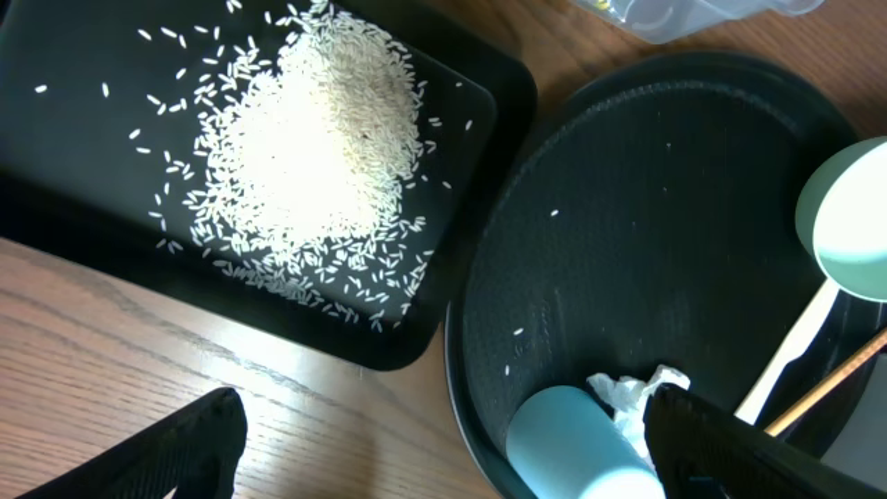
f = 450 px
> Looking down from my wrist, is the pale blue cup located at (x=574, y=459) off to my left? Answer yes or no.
No.
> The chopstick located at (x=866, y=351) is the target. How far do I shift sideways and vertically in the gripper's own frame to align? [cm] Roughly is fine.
Right 34 cm; down 16 cm.
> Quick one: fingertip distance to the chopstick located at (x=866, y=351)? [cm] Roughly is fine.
Approximately 43 cm.
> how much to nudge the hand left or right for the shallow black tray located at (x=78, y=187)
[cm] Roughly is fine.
Left 20 cm.
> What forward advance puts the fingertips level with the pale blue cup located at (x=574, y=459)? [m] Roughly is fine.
Approximately 0.11 m.
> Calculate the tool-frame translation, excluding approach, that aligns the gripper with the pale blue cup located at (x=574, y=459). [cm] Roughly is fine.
Right 7 cm; down 15 cm.
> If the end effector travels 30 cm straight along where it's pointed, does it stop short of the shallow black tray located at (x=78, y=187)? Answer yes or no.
No.
